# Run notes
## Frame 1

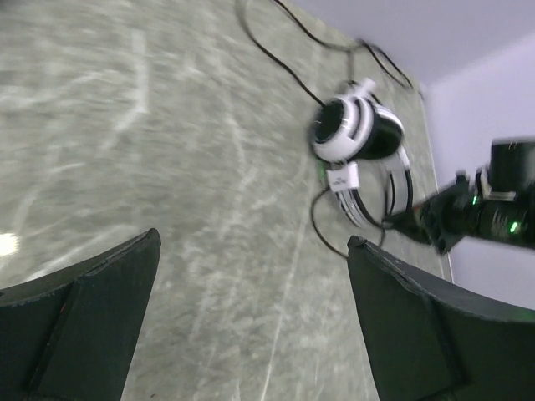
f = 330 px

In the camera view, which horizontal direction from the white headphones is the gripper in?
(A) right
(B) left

(B) left

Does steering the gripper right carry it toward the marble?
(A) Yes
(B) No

(B) No

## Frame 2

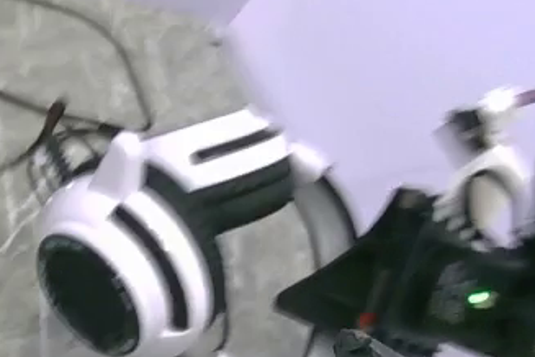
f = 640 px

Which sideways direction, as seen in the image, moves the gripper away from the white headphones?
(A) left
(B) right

(B) right

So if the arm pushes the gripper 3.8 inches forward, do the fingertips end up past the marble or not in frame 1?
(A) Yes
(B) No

(B) No

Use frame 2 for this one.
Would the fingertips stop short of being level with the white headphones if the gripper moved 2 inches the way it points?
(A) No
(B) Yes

(B) Yes

